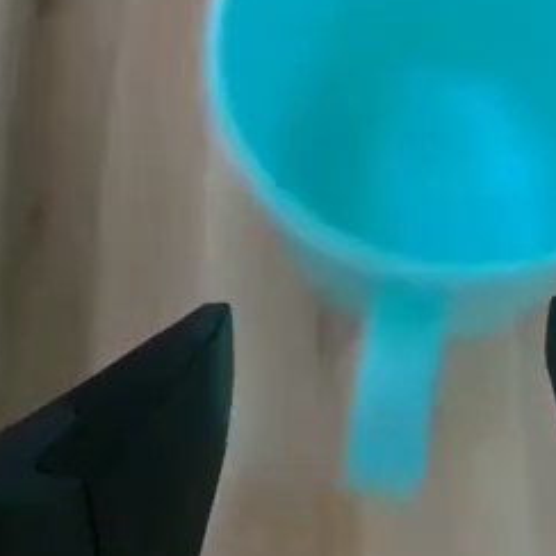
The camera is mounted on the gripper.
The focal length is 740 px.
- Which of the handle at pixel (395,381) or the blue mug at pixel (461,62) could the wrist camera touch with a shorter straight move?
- The handle
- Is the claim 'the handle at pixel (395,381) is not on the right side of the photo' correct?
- No
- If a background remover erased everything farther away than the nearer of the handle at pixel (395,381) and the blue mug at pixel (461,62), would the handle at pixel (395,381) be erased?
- No
